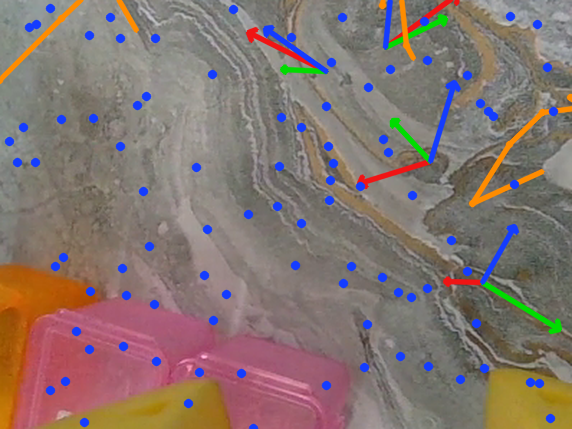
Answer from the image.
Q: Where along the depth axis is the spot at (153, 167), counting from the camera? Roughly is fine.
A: about 124 mm
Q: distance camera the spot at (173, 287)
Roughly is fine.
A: about 124 mm
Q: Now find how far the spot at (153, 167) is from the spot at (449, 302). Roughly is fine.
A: about 68 mm
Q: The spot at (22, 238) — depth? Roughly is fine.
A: about 136 mm
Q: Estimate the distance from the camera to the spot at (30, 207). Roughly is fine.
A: about 135 mm
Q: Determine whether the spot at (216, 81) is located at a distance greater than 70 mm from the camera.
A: yes
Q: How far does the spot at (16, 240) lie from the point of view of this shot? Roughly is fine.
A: about 137 mm
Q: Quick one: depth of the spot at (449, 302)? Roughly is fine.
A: about 105 mm
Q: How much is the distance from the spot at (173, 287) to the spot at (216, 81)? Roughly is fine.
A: about 45 mm
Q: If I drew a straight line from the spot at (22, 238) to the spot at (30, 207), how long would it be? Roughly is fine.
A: about 8 mm
